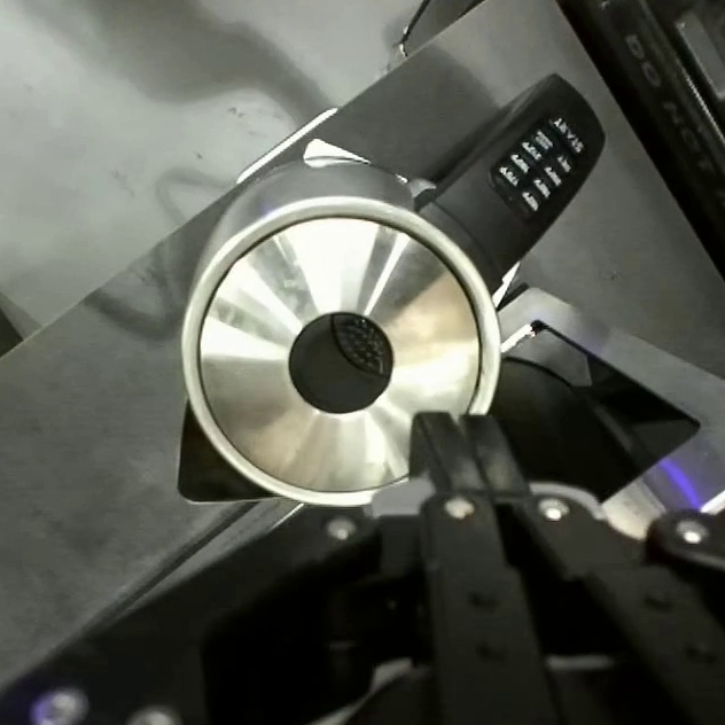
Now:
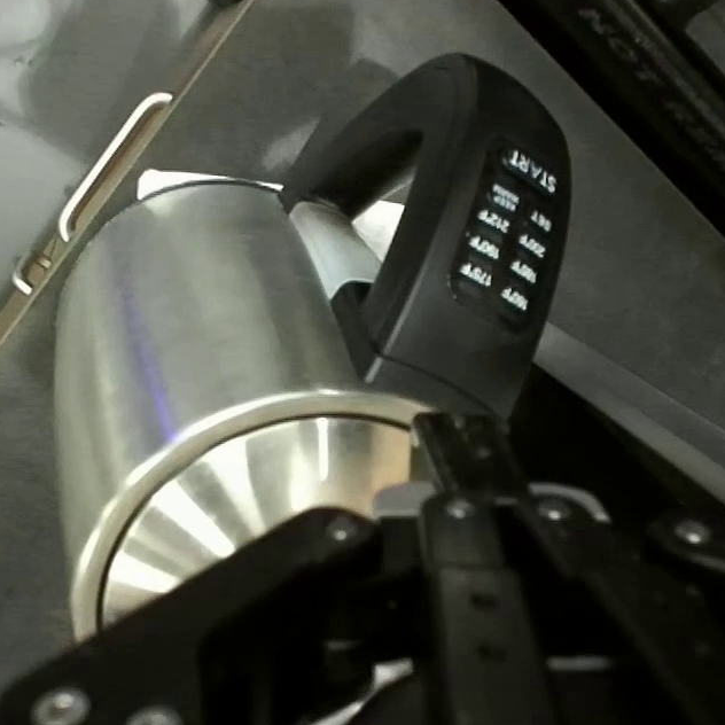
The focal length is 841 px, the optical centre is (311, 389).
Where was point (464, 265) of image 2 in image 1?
[502, 167]
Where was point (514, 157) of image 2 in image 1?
[557, 121]
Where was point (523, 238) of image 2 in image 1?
[548, 168]
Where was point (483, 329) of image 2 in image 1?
[504, 212]
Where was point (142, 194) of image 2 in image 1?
[307, 155]
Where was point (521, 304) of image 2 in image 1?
[533, 206]
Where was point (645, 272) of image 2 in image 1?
[681, 341]
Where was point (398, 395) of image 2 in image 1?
[434, 227]
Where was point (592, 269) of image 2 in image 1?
[637, 324]
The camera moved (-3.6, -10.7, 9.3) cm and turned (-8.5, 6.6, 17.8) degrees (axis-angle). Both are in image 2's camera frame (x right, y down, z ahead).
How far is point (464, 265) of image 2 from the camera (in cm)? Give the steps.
Same point in image 1: (502, 167)
Lens distortion: small
Without the rotation = (502, 167) rotated by (8.5, -6.6, -17.8) degrees = (312, -2)
Disparity in y = -2 − 265 = -267 px
Pixels from centre = -2 − 389 = -391 px
Depth = (focal length × move down − pixels from centre × move ahead) / disparity = (841 × (-10.7) − (-391) × 9.3) / (-267) = (-8998.7 − (-3636.3)) / (-267) = -5362.4 / (-267) = 20.1 cm
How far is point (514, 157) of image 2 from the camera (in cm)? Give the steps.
Same point in image 1: (557, 121)
Lens distortion: small
Without the rotation = (557, 121) rotated by (8.5, -6.6, -17.8) degrees = (352, -67)
Disparity in y = -67 − 157 = -224 px
Pixels from centre = -67 − 389 = -456 px
Depth = (focal length × move down − pixels from centre × move ahead) / disparity = (841 × (-10.7) − (-456) × 9.3) / (-224) = (-8998.7 − (-4240.8)) / (-224) = -4757.9 / (-224) = 21.2 cm
